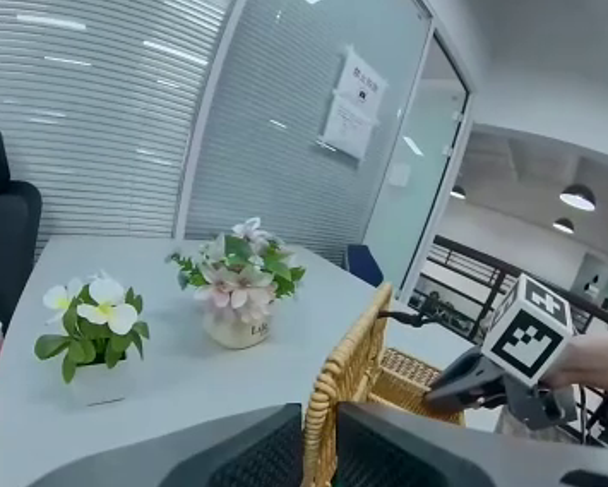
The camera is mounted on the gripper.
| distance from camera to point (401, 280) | 226.0 cm. |
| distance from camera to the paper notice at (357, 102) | 120.3 cm. |
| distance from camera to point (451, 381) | 26.4 cm. |
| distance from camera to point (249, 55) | 84.3 cm. |
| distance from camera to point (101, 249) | 62.7 cm. |
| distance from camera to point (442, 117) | 186.7 cm. |
